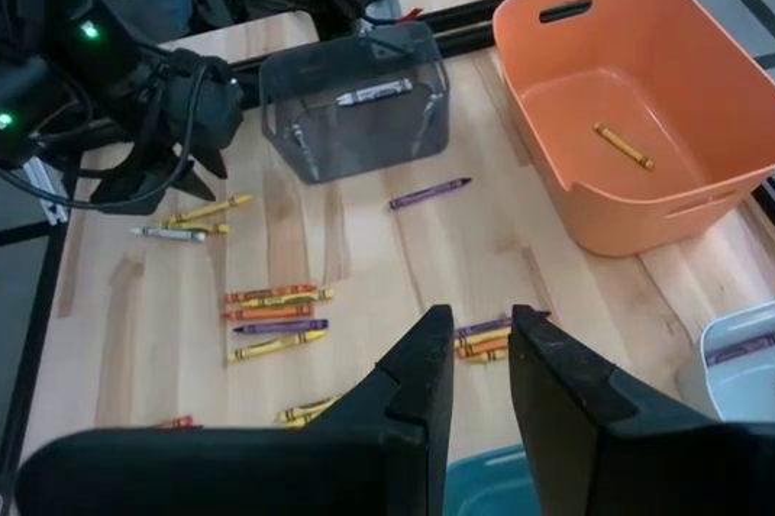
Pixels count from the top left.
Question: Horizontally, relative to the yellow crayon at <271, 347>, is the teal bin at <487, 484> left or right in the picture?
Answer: right

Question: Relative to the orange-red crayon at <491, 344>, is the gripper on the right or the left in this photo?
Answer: left

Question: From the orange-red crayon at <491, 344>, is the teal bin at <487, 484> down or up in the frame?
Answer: down

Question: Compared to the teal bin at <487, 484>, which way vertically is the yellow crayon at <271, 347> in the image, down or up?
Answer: up

